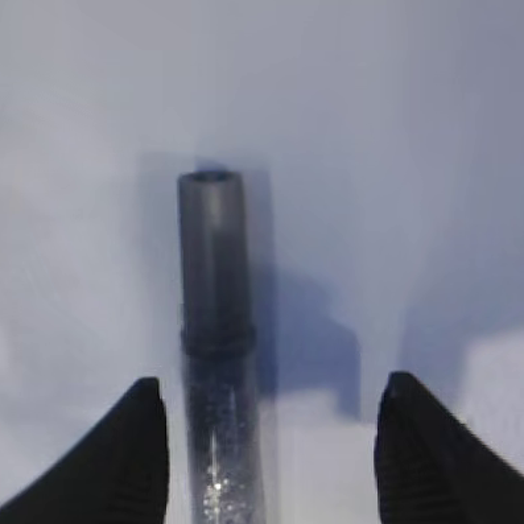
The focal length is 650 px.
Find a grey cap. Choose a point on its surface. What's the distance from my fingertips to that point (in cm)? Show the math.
Where the fingertips would meet: pixel (266, 393), depth ≈ 12.1 cm
Grey cap: pixel (215, 263), depth ≈ 11.2 cm
Ahead = object depth − fingertip depth = 11.2 − 12.1 = -0.9 cm
Right of the fingertips ≈ -0.9 cm
Down from the fingertips ≈ -2.4 cm
Distance = √(ahead² + right² + down²) = √((-0.9)² + (-0.9)² + (-2.4)²) = 2.7 cm
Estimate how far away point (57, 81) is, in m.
0.116
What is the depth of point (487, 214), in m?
0.115
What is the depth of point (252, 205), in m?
0.119
